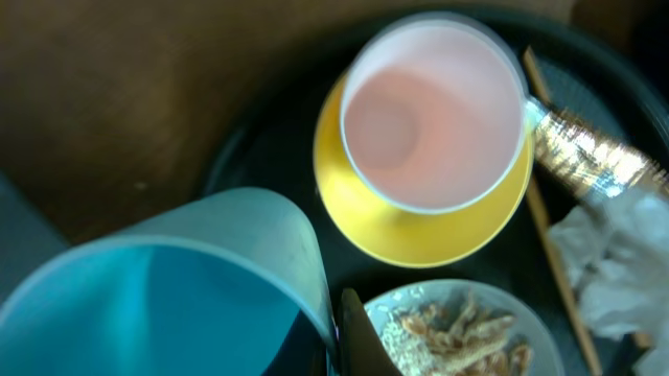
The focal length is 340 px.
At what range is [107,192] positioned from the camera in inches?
8.41

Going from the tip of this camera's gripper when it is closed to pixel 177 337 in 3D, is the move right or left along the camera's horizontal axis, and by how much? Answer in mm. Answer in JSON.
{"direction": "left", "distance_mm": 55}

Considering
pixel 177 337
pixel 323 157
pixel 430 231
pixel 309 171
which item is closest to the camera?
pixel 177 337

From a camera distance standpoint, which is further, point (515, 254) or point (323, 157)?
point (515, 254)

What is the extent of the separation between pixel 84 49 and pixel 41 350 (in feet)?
0.631

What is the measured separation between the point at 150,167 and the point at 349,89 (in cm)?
14.8

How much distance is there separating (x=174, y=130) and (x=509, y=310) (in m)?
0.255

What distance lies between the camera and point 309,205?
0.742 feet

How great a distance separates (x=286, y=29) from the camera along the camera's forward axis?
216mm

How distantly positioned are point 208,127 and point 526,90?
0.215 meters

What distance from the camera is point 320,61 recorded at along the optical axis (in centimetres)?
20.4

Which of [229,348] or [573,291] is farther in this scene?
[573,291]

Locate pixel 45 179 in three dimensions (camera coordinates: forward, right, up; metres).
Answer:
(0.209, -0.181, 0.006)

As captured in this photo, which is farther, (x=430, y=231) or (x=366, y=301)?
(x=366, y=301)

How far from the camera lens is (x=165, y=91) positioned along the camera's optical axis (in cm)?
21.2

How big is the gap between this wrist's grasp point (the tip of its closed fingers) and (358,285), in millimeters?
144

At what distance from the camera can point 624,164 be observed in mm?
206

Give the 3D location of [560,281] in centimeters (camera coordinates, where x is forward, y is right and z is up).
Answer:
(24.3, 16.3, -6.7)

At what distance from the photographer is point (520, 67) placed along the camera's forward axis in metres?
0.228

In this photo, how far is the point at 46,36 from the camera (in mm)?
202

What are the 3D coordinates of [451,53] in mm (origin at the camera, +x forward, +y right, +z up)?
(141, 48, 56)

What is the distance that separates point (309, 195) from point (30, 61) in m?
0.187

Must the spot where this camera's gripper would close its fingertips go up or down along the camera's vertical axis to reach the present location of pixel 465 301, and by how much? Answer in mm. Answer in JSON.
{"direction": "down", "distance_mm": 44}

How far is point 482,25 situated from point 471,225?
0.126 m

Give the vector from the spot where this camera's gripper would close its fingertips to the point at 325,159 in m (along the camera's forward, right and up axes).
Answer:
(0.081, -0.004, 0.049)

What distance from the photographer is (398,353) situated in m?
0.234

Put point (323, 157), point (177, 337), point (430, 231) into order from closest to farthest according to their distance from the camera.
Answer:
point (177, 337) < point (323, 157) < point (430, 231)
